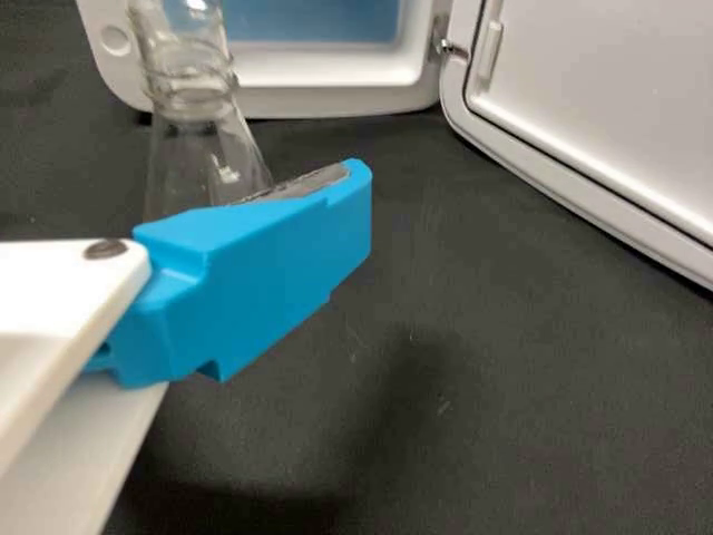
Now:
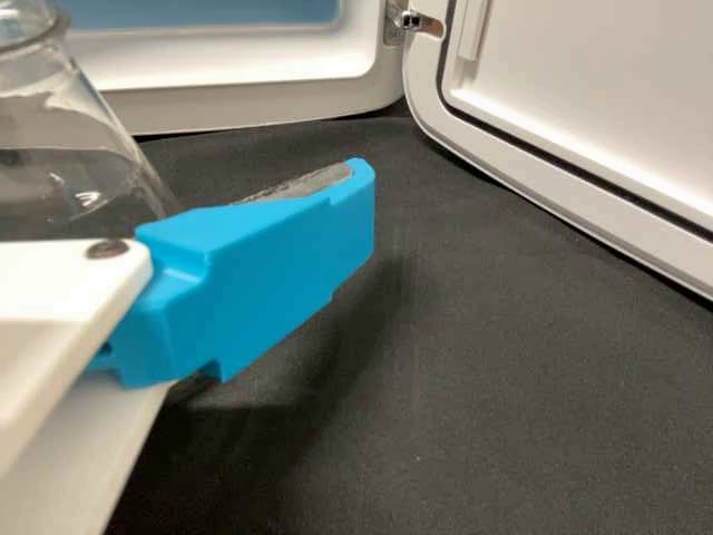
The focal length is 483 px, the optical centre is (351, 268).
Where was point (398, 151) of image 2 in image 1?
[433, 139]
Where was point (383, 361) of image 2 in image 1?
[411, 263]
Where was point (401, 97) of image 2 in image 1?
[439, 101]
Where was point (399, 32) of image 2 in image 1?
[439, 56]
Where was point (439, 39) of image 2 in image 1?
[465, 63]
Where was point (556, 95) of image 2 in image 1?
[541, 105]
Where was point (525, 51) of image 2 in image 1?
[522, 75]
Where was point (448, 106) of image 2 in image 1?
[470, 110]
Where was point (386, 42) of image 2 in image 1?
[429, 61]
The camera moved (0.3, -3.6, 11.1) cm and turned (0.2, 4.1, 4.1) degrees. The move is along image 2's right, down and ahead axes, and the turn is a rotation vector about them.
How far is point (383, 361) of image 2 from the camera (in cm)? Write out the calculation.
Match in image 1: (411, 263)
Lens distortion: small
Corrected for the turn = (411, 263) rotated by (-0.2, -4.1, -4.1) degrees = (376, 262)
Shift in y = 262 - 361 = -99 px
Pixels from centre = 262 - 268 = -6 px
Depth = (focal length · move down - pixels from centre · move ahead) / shift = (483 · (-3.6) - (-6) · 11.1) / (-99) = (-1738.8 - (-66.6)) / (-99) = -1672.2 / (-99) = 16.9 cm
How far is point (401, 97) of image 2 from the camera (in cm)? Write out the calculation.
Match in image 1: (439, 101)
Lens distortion: small
Corrected for the turn = (439, 101) rotated by (-0.2, -4.1, -4.1) degrees = (392, 100)
Shift in x = 392 - 401 = -9 px, too small to triangulate
Depth ≈ 29.6 cm
